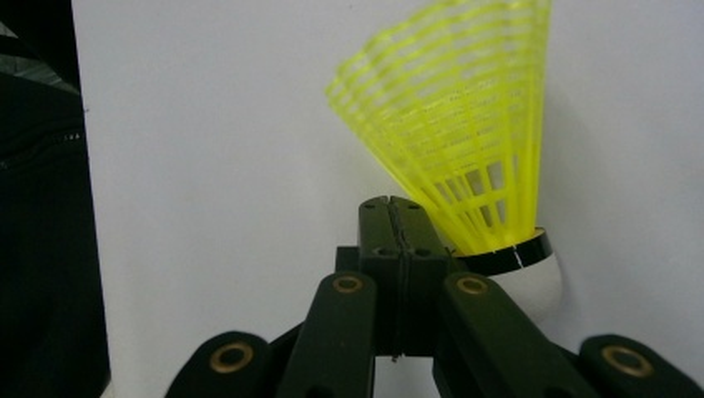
Of pixel (432, 214) and pixel (545, 199), the more distant from the viewpoint is pixel (545, 199).
Pixel (545, 199) and pixel (291, 292) are 9 cm apart.
The camera is separated from pixel (276, 35) by 16 cm.
By my estimate, pixel (201, 319) is 13 cm from the camera.
Of pixel (291, 292) and pixel (573, 344), the more distant from the viewpoint is pixel (291, 292).
The camera is separated from pixel (548, 231) by 12 cm.
The distance separating pixel (548, 231) and pixel (201, 319) is roughly 12 cm.
